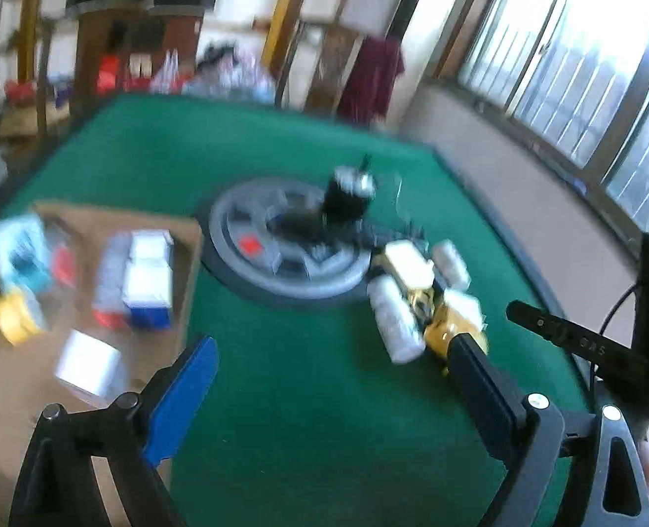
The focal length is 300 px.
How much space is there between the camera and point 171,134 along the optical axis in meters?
0.415

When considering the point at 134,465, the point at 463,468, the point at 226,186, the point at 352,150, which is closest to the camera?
the point at 134,465

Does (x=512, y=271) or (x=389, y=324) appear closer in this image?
(x=389, y=324)

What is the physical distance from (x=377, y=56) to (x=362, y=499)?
1.292 metres

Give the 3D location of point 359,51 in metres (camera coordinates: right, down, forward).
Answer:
(0.139, -0.867, 1.013)

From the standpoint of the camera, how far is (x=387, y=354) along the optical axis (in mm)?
264

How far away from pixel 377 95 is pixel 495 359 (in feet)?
3.697

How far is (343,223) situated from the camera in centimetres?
36.0

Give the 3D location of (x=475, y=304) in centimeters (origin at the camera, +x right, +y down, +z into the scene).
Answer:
(16.8, 4.7, 30.6)

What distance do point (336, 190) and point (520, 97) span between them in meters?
1.496

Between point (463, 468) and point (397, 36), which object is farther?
point (397, 36)

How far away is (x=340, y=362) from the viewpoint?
0.807 feet

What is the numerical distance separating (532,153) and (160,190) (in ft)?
4.575

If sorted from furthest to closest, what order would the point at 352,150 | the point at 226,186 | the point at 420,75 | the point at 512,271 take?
the point at 420,75, the point at 352,150, the point at 512,271, the point at 226,186

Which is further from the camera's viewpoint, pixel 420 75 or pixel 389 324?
pixel 420 75

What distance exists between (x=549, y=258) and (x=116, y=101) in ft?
4.899

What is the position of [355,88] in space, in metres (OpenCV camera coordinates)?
(0.126, -0.720, 1.094)

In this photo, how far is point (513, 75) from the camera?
1243 millimetres

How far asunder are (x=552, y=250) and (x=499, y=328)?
95.8 centimetres

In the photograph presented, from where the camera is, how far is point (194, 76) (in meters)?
1.512

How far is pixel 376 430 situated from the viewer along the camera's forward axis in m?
0.211

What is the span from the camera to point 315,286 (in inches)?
11.56

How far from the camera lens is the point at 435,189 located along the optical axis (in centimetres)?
55.1
